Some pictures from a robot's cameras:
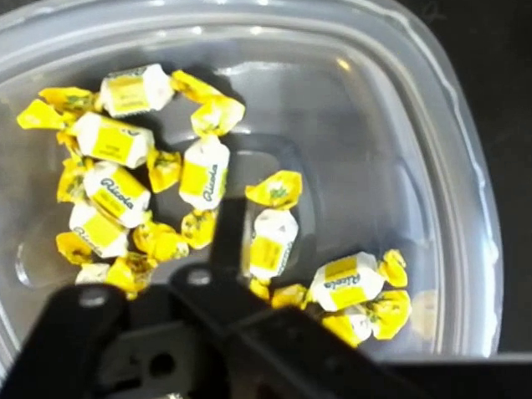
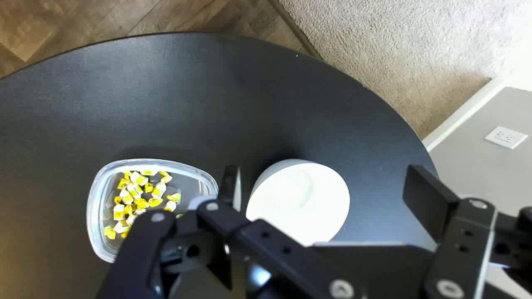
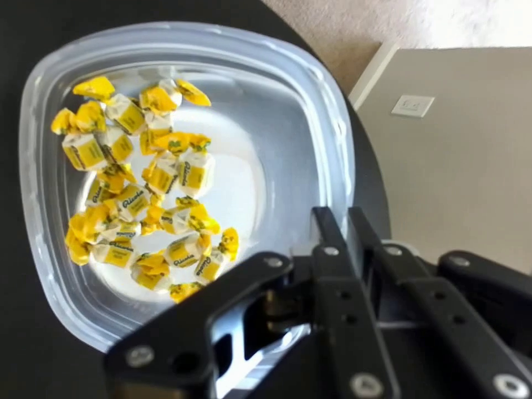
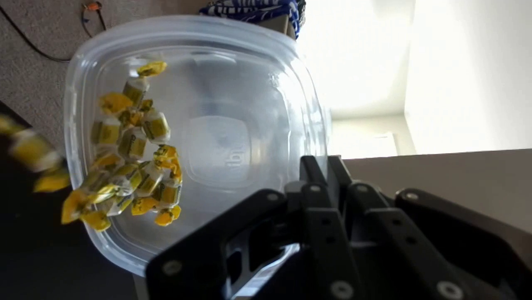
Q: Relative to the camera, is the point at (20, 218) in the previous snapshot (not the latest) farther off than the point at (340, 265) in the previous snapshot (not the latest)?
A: yep
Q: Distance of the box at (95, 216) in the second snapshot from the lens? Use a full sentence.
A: Relative to the camera, the box at (95, 216) in the second snapshot sits at a depth of 42.3 centimetres.
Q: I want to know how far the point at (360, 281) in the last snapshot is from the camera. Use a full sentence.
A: The depth of the point at (360, 281) in the last snapshot is 7.3 centimetres.
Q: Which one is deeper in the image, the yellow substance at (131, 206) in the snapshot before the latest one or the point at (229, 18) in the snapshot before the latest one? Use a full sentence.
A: Of the point at (229, 18) in the snapshot before the latest one and the yellow substance at (131, 206) in the snapshot before the latest one, the more distant from the viewpoint is the point at (229, 18) in the snapshot before the latest one.
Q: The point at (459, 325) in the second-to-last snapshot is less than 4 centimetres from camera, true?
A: nope
